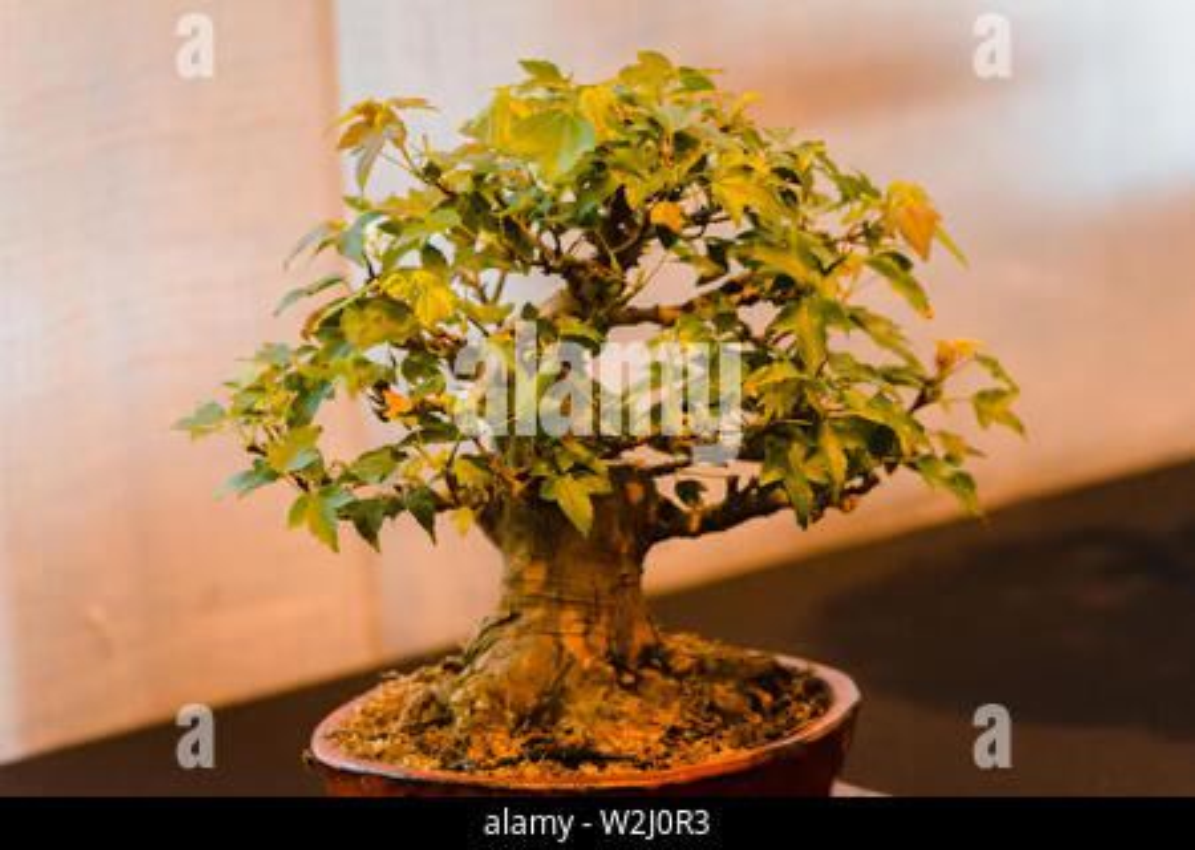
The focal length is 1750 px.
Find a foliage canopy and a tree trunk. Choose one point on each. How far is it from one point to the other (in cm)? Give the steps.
Foliage canopy: pixel (598, 269), depth ≈ 61.5 cm
Tree trunk: pixel (561, 609), depth ≈ 64.3 cm
Difference in the image plane ≈ 12.3 cm
Depth difference = 64.3 − 61.5 = 2.8 cm
Total distance = √(difference in the image plane² + depth difference²) = √(12.3² + 2.8²) = 12.6 cm
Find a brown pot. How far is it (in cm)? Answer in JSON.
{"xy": [705, 779], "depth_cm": 57.0}
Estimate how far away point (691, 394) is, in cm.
59.4
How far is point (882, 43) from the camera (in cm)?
83.6
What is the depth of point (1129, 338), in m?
0.81
